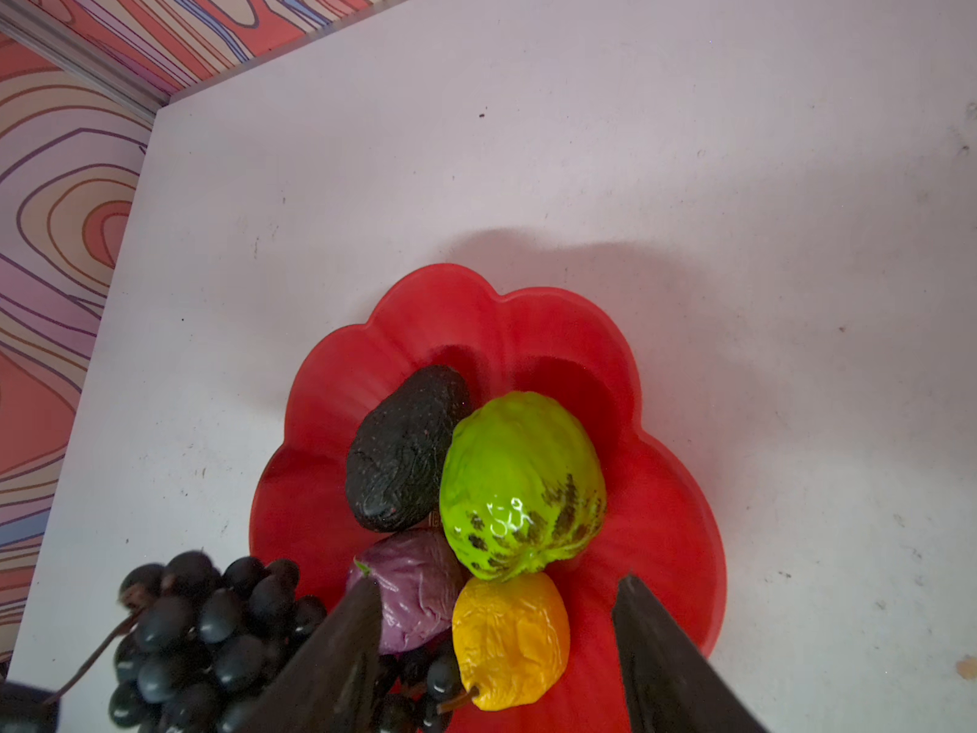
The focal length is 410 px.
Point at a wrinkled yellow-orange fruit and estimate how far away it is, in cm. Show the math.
Location: (510, 622)
Edge pixels: (453, 646), (569, 638)
Span in pixels = sqrt((569 - 453)^2 + (646 - 638)^2) = 116 px
Physical span ≈ 5.1 cm
Distance from the camera = focal length * physical span / span in pixels = 410 * 5.1 / 116 = 18.0 cm
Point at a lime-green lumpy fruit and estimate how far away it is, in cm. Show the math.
Location: (522, 490)
Edge pixels: (441, 516), (594, 452)
Span in pixels = sqrt((594 - 441)^2 + (516 - 452)^2) = 166 px
Physical span ≈ 6.7 cm
Distance from the camera = focal length * physical span / span in pixels = 410 * 6.7 / 166 = 16.5 cm
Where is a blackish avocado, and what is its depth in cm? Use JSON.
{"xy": [400, 446], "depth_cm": 20.7}
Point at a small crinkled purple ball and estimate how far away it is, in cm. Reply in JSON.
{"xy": [412, 563], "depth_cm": 20.0}
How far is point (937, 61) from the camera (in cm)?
17.9
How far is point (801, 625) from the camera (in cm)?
16.6
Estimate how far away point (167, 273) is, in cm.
46.8
